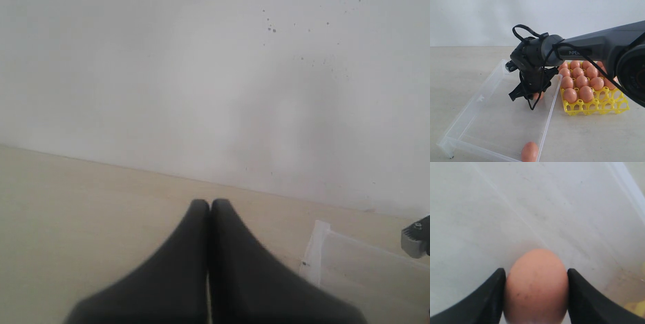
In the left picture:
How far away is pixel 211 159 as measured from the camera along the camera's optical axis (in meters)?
0.59

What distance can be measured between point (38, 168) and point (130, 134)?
0.508 feet

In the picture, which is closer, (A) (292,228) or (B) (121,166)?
(A) (292,228)

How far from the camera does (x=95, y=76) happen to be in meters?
0.55

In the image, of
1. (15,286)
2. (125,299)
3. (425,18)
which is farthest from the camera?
(425,18)

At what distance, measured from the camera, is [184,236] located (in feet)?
0.29

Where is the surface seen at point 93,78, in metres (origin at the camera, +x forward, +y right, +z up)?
(0.548, -0.197, 0.136)

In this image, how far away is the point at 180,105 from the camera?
55.6cm

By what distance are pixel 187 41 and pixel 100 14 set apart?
0.455 feet

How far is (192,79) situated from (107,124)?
0.17 m

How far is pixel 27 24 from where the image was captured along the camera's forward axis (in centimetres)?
52.3

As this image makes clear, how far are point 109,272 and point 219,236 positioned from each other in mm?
314

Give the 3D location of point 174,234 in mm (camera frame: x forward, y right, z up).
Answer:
(90, -10, -19)

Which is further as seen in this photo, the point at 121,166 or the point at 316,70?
the point at 121,166

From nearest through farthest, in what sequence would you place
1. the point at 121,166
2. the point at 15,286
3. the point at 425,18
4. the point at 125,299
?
the point at 125,299 → the point at 15,286 → the point at 425,18 → the point at 121,166

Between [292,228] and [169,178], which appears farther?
[169,178]

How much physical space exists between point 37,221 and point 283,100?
0.39 meters

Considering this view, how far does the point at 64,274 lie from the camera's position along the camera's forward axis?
0.35m

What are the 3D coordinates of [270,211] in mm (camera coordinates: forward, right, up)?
(549, 88, -78)

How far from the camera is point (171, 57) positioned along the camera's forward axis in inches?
20.75

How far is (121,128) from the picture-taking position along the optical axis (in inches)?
22.77

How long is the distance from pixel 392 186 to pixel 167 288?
612mm

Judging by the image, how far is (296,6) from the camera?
491 millimetres
